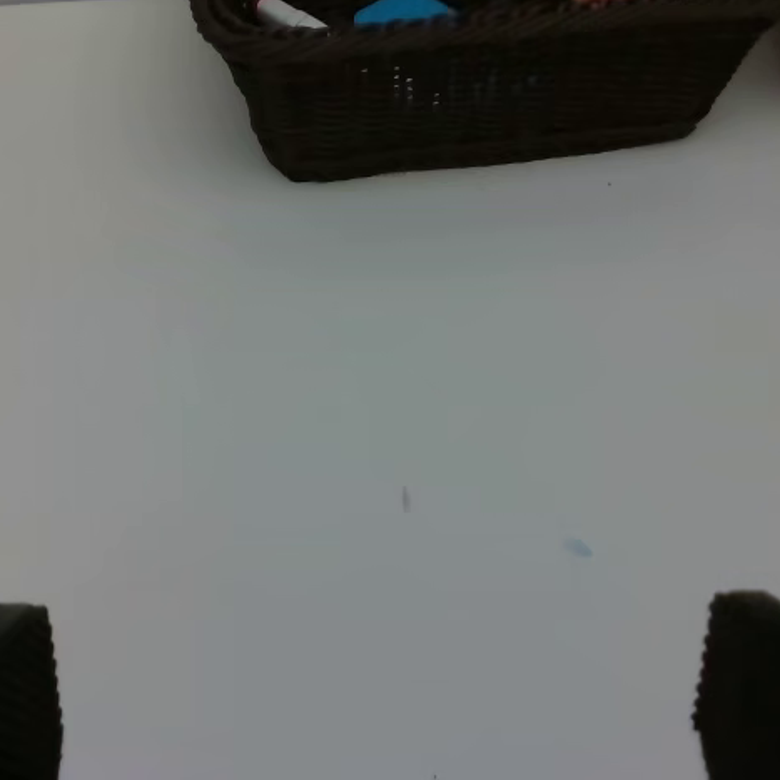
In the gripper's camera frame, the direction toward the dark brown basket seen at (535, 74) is up.
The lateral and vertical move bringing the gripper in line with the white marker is 3.9 cm left and 4.9 cm up.
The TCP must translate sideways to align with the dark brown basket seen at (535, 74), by 8.4 cm right.
